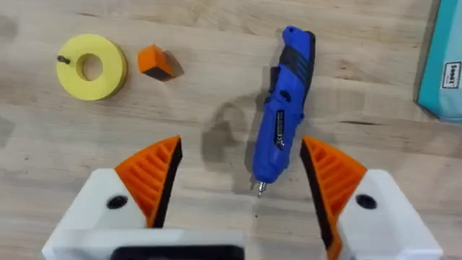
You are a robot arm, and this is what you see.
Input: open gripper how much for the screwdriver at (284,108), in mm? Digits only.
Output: 54
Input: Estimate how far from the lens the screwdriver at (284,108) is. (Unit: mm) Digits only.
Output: 332
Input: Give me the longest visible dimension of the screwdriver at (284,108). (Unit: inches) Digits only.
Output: 7.9
